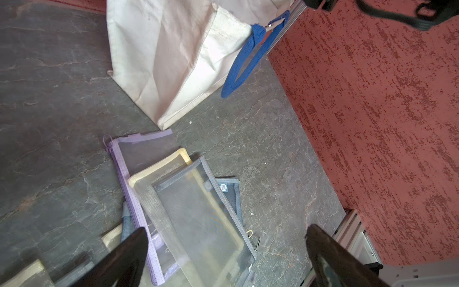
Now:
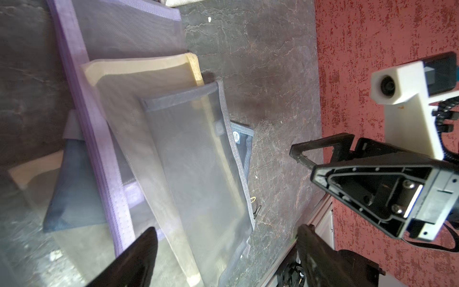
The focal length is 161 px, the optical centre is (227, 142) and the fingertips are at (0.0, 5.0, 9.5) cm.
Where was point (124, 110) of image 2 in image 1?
[147, 194]
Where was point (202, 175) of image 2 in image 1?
[200, 220]
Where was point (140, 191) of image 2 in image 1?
[161, 238]
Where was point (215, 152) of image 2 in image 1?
[208, 203]
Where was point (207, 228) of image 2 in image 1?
[211, 259]
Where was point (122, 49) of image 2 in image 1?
[144, 163]
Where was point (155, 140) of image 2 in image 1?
[164, 206]
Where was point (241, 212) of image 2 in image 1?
[240, 244]
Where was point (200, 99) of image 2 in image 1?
[191, 172]
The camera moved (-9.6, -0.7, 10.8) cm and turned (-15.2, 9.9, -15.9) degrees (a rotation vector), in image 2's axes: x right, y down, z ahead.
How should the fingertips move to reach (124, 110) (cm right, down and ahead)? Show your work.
Match in image 1: (147, 194)
Lens distortion: small
Corrected for the turn = (147, 194) rotated by (15.2, -9.9, 15.9) degrees = (106, 124)
Shift in x = 106 - 124 = -18 px
Pixels from centre = 106 - 227 = -121 px
Depth = (focal length · move right - pixels from centre · move ahead) / shift = (161 · (-9.6) - (-121) · 10.8) / (-18) = (-1545.6 - (-1306.8)) / (-18) = -238.8 / (-18) = 13.3 cm
Right of the camera ≈ -8.6 cm
Down from the camera ≈ -2.4 cm
From the fingertips = (right, down, depth) - fingertips = (-8.6, -2.4, 13.3) - (0.0, 5.0, 9.5) = (-8.6, -7.4, 3.8) cm
Between the fingers? no
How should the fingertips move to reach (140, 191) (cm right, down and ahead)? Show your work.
Match in image 1: (161, 238)
Lens distortion: small
Corrected for the turn = (161, 238) rotated by (15.2, -9.9, 15.9) degrees = (116, 169)
Shift in x = 116 - 140 = -24 px
Pixels from centre = 116 - 227 = -111 px
Depth = (focal length · move right - pixels from centre · move ahead) / shift = (161 · (-9.6) - (-111) · 10.8) / (-24) = (-1545.6 - (-1198.8)) / (-24) = -346.8 / (-24) = 14.5 cm
Right of the camera ≈ -7.9 cm
Down from the camera ≈ 4.1 cm
From the fingertips = (right, down, depth) - fingertips = (-7.9, 4.1, 14.5) - (0.0, 5.0, 9.5) = (-7.9, -0.9, 5.0) cm
Between the fingers? no
